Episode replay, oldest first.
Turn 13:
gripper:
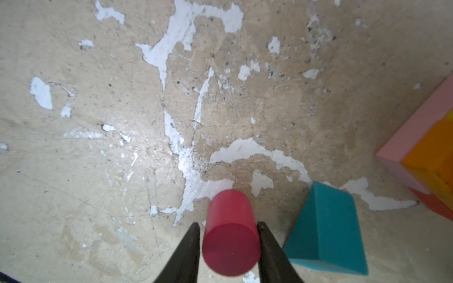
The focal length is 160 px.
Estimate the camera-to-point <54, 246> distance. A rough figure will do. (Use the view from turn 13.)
11 cm
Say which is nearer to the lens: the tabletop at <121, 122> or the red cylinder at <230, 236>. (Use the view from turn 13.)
the red cylinder
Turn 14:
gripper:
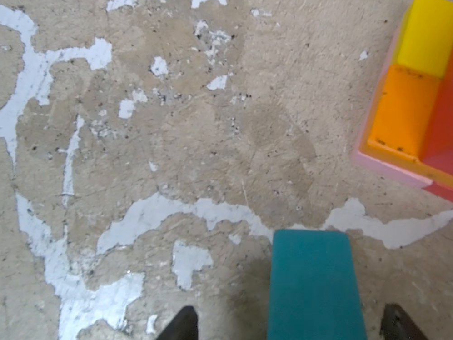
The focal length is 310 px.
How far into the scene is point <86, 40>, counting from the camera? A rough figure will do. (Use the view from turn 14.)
15 cm
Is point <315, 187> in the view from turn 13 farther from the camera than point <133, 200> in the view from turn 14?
no
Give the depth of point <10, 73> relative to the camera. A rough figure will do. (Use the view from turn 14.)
15 cm
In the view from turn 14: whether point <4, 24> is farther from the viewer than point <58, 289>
yes
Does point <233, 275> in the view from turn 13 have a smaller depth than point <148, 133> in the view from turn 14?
yes
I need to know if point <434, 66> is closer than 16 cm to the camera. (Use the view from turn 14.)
yes
